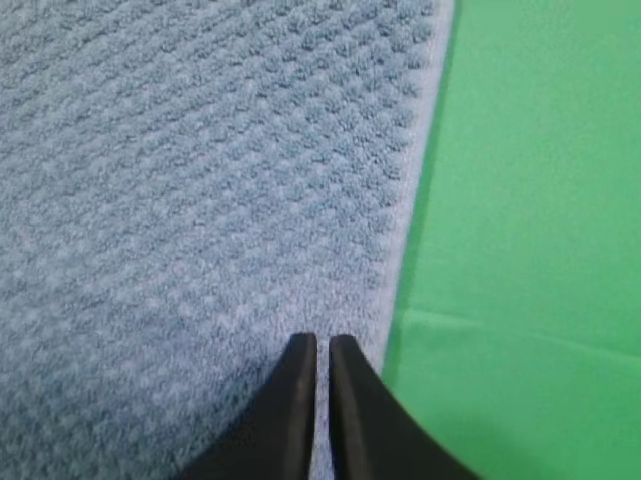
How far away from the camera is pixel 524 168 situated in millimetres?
172

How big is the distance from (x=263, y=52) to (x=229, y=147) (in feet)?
0.117

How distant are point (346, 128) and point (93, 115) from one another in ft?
0.296

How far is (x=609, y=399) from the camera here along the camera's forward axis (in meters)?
0.170

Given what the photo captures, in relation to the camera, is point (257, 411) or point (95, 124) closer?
point (257, 411)

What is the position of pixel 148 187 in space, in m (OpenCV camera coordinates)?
(-0.061, -0.014, 0.177)

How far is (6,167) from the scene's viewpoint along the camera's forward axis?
17.8 cm

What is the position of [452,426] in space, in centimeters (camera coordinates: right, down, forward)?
(4.6, 6.9, 17.2)

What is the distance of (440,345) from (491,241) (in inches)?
1.59

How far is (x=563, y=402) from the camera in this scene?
0.561ft

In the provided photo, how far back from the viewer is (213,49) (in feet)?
0.578

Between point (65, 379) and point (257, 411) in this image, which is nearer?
point (257, 411)

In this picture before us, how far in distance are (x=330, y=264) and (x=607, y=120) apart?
107mm

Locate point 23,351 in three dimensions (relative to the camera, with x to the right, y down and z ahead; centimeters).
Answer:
(-10.6, 4.5, 17.8)

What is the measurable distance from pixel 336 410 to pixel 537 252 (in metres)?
0.108

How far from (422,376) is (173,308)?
0.090m

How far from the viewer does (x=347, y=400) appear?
8.6cm

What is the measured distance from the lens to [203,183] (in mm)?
176

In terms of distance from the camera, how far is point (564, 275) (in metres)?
0.171

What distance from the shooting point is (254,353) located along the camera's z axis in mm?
174
